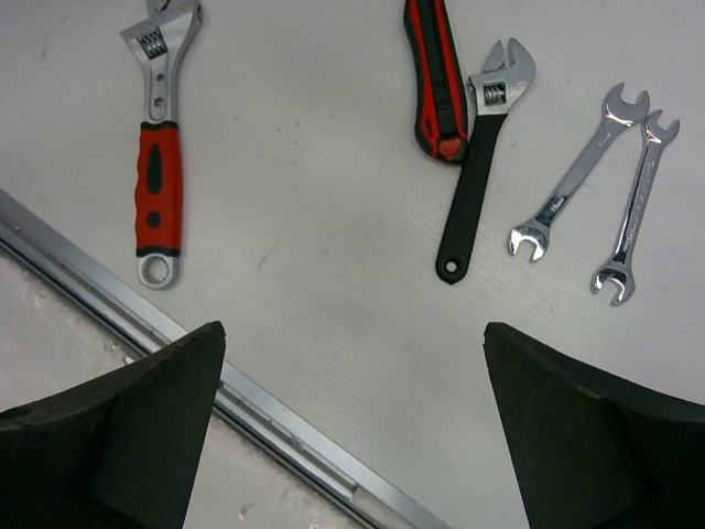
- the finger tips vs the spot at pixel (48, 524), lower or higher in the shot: higher
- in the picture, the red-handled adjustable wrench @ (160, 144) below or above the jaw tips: above
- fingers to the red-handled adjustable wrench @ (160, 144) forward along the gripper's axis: 21.7cm
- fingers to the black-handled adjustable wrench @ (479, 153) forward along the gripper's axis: 19.9cm
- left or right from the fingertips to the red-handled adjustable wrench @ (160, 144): left
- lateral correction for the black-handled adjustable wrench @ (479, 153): 9.5cm right
